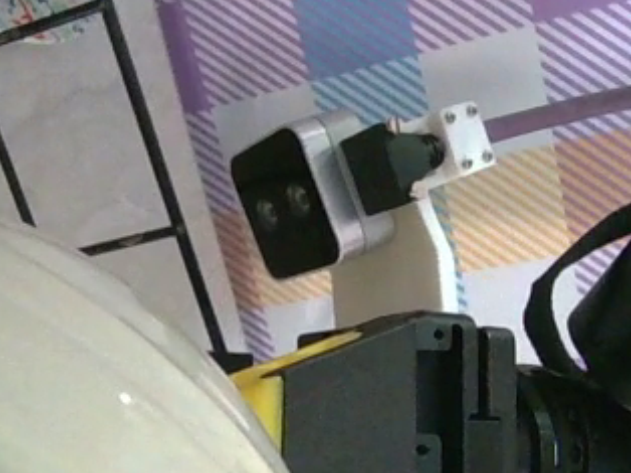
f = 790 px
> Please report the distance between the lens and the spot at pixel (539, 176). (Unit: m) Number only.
0.619
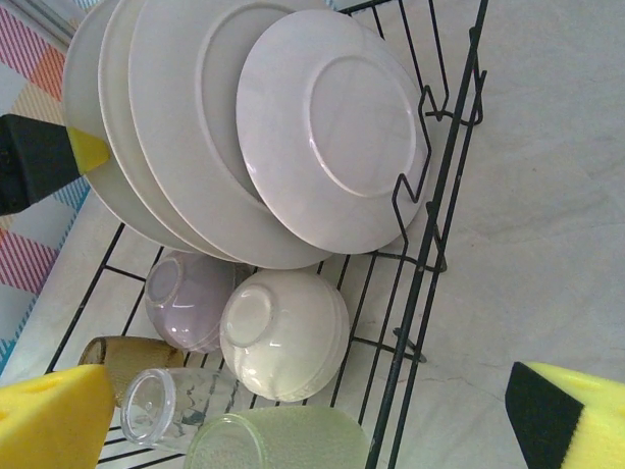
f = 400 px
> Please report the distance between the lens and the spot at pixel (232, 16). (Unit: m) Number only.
0.283
